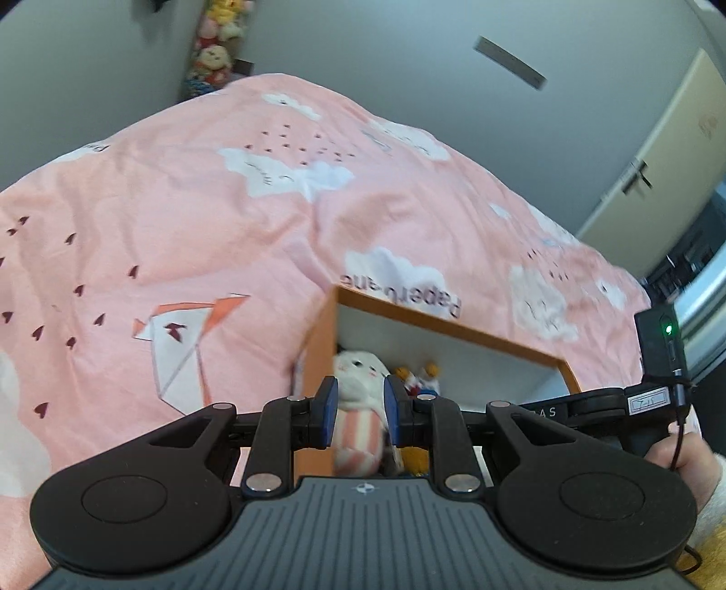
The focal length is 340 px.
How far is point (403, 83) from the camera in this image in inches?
60.30

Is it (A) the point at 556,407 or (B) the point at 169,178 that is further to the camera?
(B) the point at 169,178

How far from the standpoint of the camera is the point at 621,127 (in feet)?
4.44

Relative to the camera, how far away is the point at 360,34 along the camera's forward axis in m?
1.37

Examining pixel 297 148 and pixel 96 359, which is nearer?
pixel 96 359

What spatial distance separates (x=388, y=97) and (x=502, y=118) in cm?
64.3

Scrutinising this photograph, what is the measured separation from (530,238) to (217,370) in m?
0.83

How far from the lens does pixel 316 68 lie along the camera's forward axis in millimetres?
1523

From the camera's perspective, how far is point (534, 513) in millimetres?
47

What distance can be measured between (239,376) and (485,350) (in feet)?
0.77

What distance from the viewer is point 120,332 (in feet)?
0.78

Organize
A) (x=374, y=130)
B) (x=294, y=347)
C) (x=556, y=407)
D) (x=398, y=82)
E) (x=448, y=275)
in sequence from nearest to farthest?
1. (x=556, y=407)
2. (x=294, y=347)
3. (x=448, y=275)
4. (x=374, y=130)
5. (x=398, y=82)

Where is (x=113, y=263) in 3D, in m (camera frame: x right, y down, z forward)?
(-0.259, -0.042, 0.278)

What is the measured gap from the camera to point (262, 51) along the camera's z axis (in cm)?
146.1

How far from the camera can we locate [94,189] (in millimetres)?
295

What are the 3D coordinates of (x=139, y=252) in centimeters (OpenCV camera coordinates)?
(-23.9, -5.5, 29.9)

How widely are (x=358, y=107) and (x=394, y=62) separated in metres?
0.89

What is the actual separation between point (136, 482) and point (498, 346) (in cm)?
32.9

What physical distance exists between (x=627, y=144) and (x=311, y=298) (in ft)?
7.14

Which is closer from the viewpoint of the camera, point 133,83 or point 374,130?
point 374,130

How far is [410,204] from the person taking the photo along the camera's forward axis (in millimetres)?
460

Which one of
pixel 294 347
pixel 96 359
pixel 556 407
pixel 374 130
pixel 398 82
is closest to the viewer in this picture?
pixel 556 407

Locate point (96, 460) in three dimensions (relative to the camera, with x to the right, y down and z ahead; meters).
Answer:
(-0.061, 0.036, 0.053)
